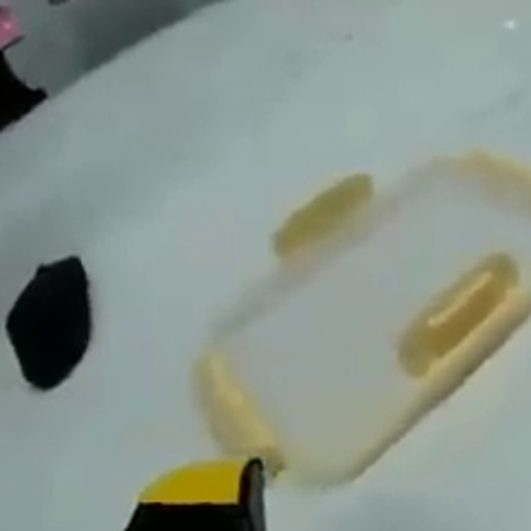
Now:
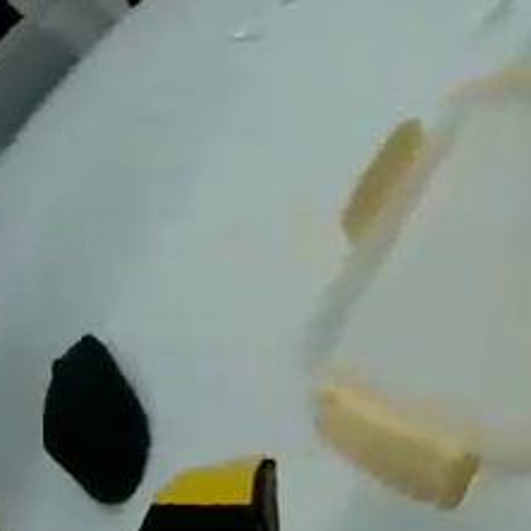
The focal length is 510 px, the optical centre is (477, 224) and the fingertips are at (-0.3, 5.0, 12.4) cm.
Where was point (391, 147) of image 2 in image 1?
[335, 193]
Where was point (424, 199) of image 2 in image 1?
[359, 247]
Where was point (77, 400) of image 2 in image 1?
[45, 303]
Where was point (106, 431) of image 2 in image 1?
[56, 332]
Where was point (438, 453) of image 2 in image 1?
[255, 437]
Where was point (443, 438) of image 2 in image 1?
[262, 429]
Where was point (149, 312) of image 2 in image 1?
[130, 256]
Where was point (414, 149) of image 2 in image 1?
[359, 201]
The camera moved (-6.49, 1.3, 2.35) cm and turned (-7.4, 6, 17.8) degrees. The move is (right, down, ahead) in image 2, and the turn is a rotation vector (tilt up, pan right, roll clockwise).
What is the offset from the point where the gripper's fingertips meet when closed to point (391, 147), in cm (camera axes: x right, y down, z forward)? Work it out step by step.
Match in image 1: (335, 193)
Lens distortion: small
Without the rotation = (335, 193) rotated by (7.4, -6, -17.8) degrees = (261, 181)
Disparity in x = 261 - 391 = -130 px
Pixels from centre = 261 - 477 = -216 px
Depth = (focal length · move right - pixels from centre · move ahead) / disparity = (510 · (-6.49) - (-216) · 2.35) / (-130) = (-3309.9 - (-507.6)) / (-130) = -2802.3 / (-130) = 21.6 cm
Right of the camera = (x - centre x) · depth / focal length = (391 - 477) · 21.6 / 510 = -3.6 cm
Down from the camera = (y - centre y) · depth / focal length = (147 - 224) · 21.6 / 510 = -3.3 cm
Offset = (right, down, depth) - fingertips = (-3.6, -3.3, 21.6) - (-0.3, 5.0, 12.4) = (-3.3, -8.3, 9.2) cm
Between the fingers? no
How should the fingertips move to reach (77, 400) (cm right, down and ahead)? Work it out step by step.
Match in image 1: (45, 303)
Lens distortion: too large to triangulate
Depth by eye ≈ 18.4 cm
Right of the camera ≈ -20.0 cm
Down from the camera ≈ 8.8 cm
Offset = (right, down, depth) - fingertips = (-20.0, 8.8, 18.4) - (-0.3, 5.0, 12.4) = (-19.7, 3.8, 6.0) cm
Between the fingers? no
